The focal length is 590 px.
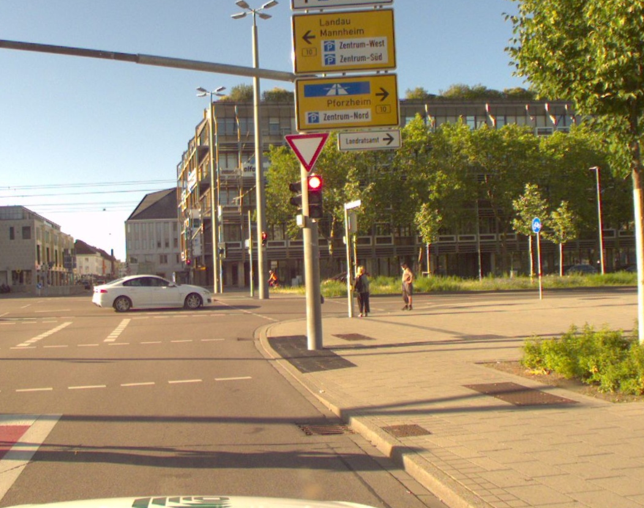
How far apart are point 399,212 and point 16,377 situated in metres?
55.5

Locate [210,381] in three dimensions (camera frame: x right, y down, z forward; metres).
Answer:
(-1.57, 1.77, 8.18)

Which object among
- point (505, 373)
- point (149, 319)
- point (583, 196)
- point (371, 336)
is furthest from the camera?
point (583, 196)

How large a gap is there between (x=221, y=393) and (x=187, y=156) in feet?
235

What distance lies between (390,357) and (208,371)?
119 inches

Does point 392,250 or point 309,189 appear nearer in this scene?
point 309,189

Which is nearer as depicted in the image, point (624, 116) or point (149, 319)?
point (624, 116)

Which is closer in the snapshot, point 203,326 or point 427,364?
point 427,364

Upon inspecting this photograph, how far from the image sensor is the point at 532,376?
8338mm

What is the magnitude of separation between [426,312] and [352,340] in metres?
7.91

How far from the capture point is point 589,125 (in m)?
8.61

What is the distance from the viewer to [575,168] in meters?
70.8

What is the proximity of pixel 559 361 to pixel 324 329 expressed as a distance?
732 cm

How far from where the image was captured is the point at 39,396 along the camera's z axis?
678 cm

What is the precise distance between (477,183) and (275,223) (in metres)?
20.8

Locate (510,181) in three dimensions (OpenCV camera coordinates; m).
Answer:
(16.75, -6.57, 62.23)

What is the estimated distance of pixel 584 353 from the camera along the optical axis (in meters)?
7.87

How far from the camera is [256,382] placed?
26.6 feet

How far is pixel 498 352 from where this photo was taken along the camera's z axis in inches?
408

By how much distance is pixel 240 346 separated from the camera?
471 inches

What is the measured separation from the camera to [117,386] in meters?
7.53

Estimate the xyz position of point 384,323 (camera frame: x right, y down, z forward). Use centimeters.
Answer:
(145, 180, 1630)

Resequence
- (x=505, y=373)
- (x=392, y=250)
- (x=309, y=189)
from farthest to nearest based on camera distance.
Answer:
(x=392, y=250)
(x=309, y=189)
(x=505, y=373)
